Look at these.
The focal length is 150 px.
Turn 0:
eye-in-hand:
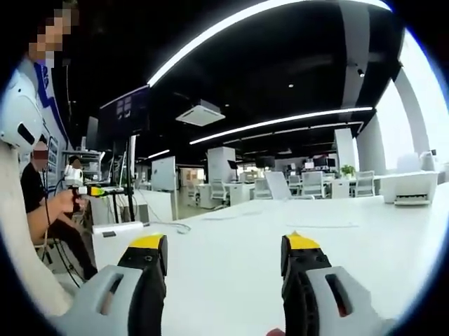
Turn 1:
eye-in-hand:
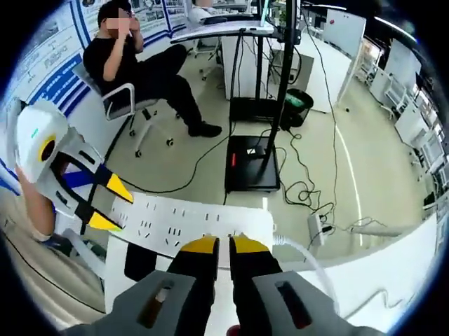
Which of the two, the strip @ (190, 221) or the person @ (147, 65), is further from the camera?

The person.

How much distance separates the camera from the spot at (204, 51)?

1.37 m.

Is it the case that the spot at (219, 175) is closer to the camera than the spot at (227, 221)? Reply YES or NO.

NO.

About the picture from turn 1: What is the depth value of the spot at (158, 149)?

1.20 m.

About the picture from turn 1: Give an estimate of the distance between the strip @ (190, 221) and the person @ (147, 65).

1.00 m.

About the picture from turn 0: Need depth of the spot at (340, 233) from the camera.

0.32 m.

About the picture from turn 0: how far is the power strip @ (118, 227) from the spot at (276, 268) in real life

0.54 m.

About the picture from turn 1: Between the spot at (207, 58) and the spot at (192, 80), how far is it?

1.04 m.

